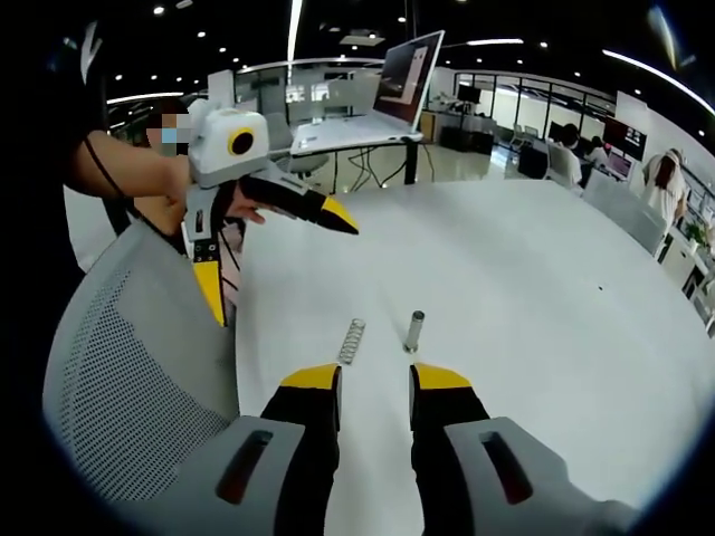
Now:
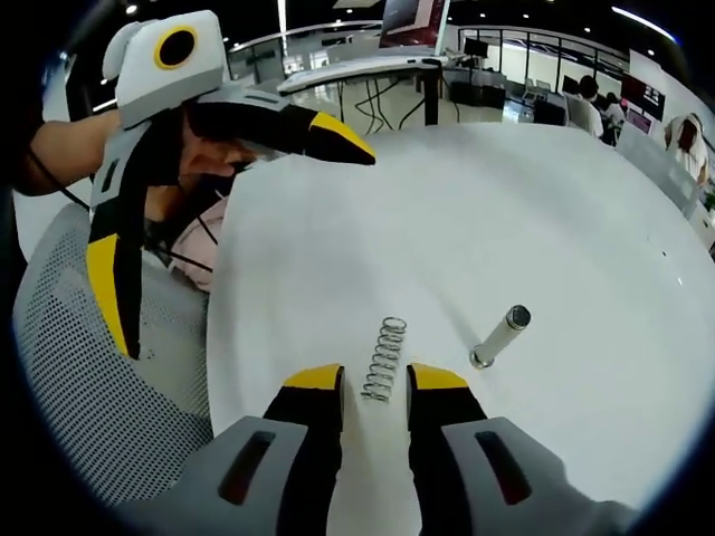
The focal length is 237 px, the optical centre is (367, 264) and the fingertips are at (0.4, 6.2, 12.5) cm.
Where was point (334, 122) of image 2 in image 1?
[336, 204]
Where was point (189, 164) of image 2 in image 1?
[233, 210]
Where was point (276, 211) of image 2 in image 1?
[285, 251]
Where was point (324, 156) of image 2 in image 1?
[327, 226]
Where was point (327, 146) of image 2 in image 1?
[330, 220]
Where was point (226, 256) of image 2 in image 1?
[247, 280]
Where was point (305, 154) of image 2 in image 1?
[316, 223]
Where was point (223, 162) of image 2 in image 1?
[255, 210]
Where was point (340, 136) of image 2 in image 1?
[339, 217]
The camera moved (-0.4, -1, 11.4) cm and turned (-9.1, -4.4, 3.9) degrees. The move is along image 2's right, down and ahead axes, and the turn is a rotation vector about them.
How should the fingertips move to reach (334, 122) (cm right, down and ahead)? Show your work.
In image 1: (336, 204)
Lens distortion: too large to triangulate
Depth by eye ≈ 13.2 cm
Right of the camera ≈ -2.1 cm
Down from the camera ≈ -9.2 cm
Offset = (right, down, depth) − fingertips = (-2.1, -9.2, 13.2) − (0.4, 6.2, 12.5) = (-2.5, -15.4, 0.7) cm
Is that point where the fingertips would close? no
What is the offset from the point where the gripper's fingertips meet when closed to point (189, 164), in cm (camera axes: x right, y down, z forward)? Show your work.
In image 1: (233, 210)
Lens distortion: too large to triangulate
Depth by eye ≈ 14.4 cm
Right of the camera ≈ -15.0 cm
Down from the camera ≈ -8.4 cm
Offset = (right, down, depth) − fingertips = (-15.0, -8.4, 14.4) − (0.4, 6.2, 12.5) = (-15.4, -14.6, 1.9) cm
Is that point where the fingertips would close? no
